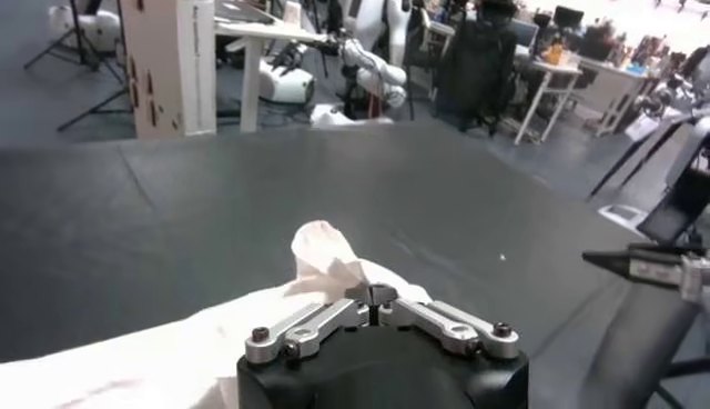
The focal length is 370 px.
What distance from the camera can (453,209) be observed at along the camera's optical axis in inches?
21.46

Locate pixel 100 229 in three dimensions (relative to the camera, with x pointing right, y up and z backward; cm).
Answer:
(-25.1, -2.3, -35.5)

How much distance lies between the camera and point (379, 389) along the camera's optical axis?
13.6cm

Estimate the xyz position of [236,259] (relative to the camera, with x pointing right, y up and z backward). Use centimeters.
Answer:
(-11.9, -5.4, -36.4)

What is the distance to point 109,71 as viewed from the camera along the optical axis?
275.8 cm

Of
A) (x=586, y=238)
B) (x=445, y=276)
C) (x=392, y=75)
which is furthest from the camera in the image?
(x=392, y=75)

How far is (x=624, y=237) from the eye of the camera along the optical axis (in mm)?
591

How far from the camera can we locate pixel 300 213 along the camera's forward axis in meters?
0.449

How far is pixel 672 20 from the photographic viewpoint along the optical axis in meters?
3.468

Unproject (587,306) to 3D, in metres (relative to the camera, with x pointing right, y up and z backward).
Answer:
(0.274, -0.118, -0.427)

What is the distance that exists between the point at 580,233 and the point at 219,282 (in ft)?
1.748

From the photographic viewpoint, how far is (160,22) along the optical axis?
3.808 feet

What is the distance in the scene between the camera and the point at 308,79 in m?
2.948

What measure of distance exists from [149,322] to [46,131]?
227.3 cm

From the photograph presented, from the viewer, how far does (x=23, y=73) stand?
7.985 ft

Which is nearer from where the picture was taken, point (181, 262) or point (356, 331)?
point (356, 331)

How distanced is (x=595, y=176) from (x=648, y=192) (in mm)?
421

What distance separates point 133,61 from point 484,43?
250.1 centimetres

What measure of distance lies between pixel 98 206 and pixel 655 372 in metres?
0.596

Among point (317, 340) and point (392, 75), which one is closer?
point (317, 340)

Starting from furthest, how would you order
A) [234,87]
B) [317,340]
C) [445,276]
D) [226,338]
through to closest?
[234,87] → [445,276] → [226,338] → [317,340]

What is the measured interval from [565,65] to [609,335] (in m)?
3.790

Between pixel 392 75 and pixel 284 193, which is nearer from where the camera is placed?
pixel 284 193
